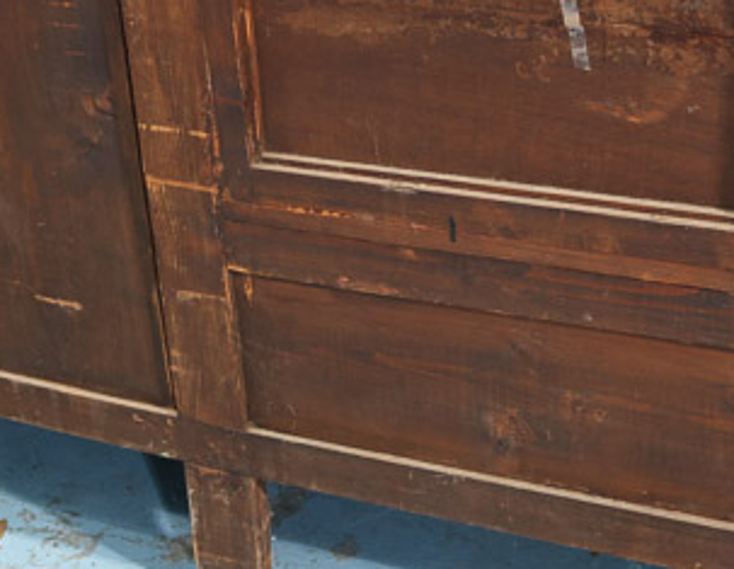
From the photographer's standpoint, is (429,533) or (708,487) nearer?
(708,487)

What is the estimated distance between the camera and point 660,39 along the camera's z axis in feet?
4.43

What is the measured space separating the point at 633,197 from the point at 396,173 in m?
0.22

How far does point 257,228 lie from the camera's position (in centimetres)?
159

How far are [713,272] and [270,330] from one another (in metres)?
0.48

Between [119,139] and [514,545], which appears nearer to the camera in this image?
[119,139]

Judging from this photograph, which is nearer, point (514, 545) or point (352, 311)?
point (352, 311)

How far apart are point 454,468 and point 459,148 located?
0.37 m

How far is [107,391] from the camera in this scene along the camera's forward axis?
180cm

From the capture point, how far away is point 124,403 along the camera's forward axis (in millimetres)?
1780

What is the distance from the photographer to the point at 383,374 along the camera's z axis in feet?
5.37

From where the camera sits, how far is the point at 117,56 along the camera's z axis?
1548 millimetres

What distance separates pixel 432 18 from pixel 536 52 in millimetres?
99

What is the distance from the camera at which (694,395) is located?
1516 mm

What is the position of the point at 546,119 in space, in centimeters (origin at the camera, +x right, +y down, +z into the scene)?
(16, -15, 143)

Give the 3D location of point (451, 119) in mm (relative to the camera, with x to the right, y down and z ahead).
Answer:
(78, -152, 1464)

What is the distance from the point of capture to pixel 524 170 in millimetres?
1463

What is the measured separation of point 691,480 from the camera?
5.15ft

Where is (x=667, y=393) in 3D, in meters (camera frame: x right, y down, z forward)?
(0.28, 0.10, 1.53)

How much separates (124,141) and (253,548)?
501 mm

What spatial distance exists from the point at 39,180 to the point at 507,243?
1.71ft
